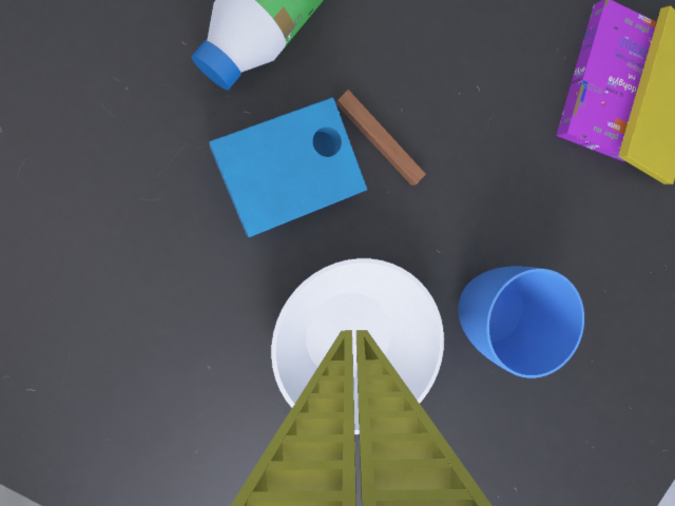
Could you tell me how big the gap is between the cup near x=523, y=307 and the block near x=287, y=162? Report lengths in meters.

About 0.113 m.

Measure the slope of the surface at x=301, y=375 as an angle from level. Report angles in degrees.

About 47 degrees.

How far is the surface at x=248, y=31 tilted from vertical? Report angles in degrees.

About 60 degrees.

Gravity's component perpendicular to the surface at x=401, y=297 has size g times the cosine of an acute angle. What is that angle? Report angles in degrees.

About 48 degrees.

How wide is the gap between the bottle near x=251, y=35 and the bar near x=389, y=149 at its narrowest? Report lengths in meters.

About 0.052 m.

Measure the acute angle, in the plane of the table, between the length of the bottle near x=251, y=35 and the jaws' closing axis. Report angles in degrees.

About 49 degrees.

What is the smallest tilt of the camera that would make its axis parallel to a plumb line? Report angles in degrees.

About 14 degrees.

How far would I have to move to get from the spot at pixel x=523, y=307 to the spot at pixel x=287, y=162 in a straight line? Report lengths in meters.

About 0.235 m.

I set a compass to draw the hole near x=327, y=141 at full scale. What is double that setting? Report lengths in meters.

About 0.020 m.

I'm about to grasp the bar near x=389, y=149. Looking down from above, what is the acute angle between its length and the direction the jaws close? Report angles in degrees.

About 46 degrees.

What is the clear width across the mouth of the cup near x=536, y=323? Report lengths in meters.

About 0.076 m.

